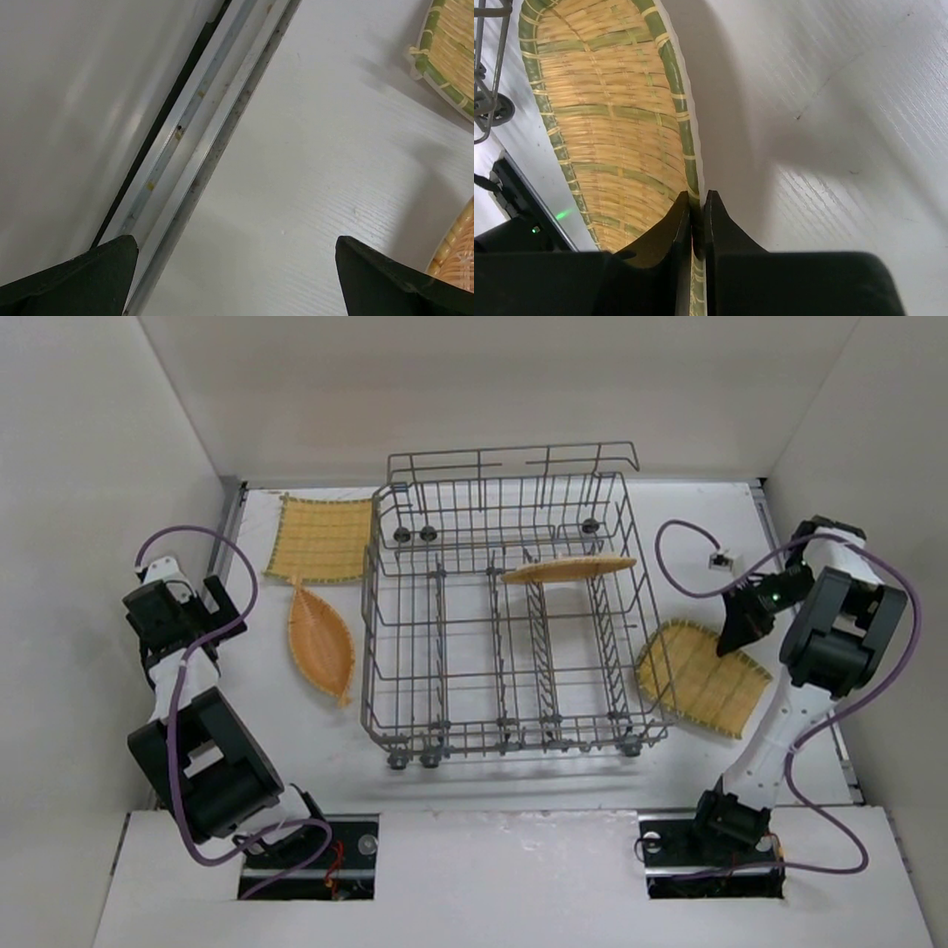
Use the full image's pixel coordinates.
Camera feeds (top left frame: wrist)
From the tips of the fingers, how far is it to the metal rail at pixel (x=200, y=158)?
126mm.
